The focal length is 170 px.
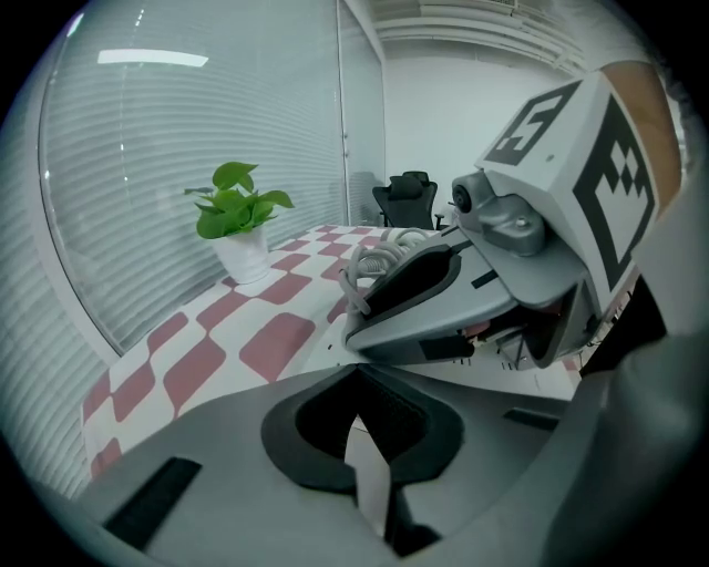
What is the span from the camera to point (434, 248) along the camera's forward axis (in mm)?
113

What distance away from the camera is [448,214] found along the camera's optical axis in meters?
1.708

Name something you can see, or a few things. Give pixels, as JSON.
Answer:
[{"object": "white slab", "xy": [366, 476]}]

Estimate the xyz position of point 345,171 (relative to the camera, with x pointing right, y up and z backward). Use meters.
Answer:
(-0.048, 0.642, -0.844)

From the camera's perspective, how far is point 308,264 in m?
0.344

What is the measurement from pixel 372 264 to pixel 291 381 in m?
0.109

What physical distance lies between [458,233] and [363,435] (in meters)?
0.163

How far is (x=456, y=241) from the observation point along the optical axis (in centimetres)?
9.8

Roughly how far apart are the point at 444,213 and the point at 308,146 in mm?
1723

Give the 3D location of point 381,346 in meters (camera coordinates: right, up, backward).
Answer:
(0.016, -0.035, -0.090)

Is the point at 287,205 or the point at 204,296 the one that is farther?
the point at 287,205

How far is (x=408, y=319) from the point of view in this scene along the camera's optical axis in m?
0.084

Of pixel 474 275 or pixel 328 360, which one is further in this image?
pixel 328 360

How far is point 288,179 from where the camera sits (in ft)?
1.675

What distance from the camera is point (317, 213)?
0.716 m

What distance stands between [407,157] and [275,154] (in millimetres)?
1685

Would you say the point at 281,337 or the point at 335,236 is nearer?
the point at 281,337

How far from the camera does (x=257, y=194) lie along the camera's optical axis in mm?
243
